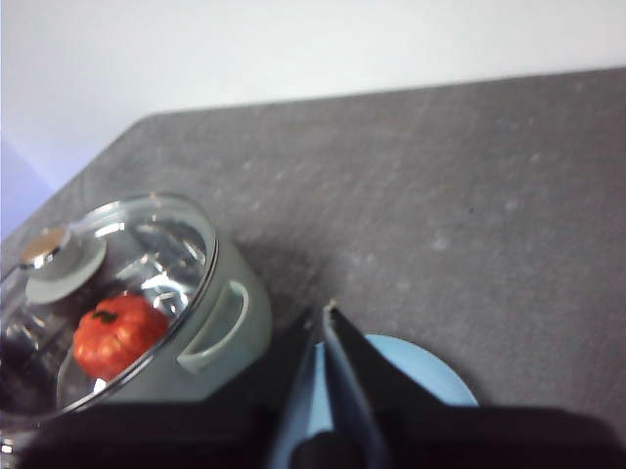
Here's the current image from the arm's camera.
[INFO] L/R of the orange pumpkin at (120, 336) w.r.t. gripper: left
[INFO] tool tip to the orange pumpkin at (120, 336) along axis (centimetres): 19.2
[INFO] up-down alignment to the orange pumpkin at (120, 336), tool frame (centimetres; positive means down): 13.8
